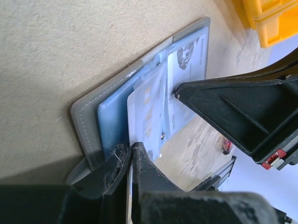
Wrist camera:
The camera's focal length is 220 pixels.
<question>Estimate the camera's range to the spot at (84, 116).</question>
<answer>Approx. 11.6 cm</answer>
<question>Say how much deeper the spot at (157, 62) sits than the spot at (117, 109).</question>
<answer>Approx. 2.5 cm</answer>
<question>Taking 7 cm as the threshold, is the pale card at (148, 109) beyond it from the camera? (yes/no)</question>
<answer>Yes</answer>
